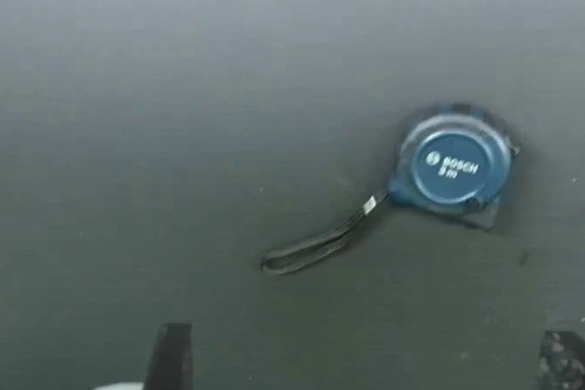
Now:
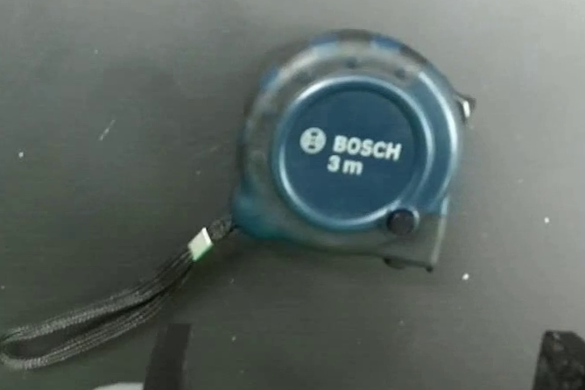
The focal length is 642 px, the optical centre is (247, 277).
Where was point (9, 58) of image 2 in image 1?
[576, 276]
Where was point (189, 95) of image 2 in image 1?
out of view
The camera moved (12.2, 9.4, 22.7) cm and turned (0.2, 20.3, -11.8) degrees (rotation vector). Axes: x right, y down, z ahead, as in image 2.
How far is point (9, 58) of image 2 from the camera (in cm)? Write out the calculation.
Match in image 1: (576, 276)
Lens distortion: small
Without the rotation = (576, 276) rotated by (-0.2, -20.3, 11.8) degrees = (319, 317)
Disparity in x = 319 − 9 = 310 px
Pixels from centre = 319 − 247 = 72 px
Depth = (focal length × move right − pixels from centre × move ahead) / disparity = (642 × 12.2 − 72 × 22.7) / 310 = (7832.4 − 1634.4) / 310 = 6198 / 310 = 20.0 cm
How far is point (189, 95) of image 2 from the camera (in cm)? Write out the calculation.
Match in image 1: out of view, so can't triangulate
Depth ≈ 20.1 cm
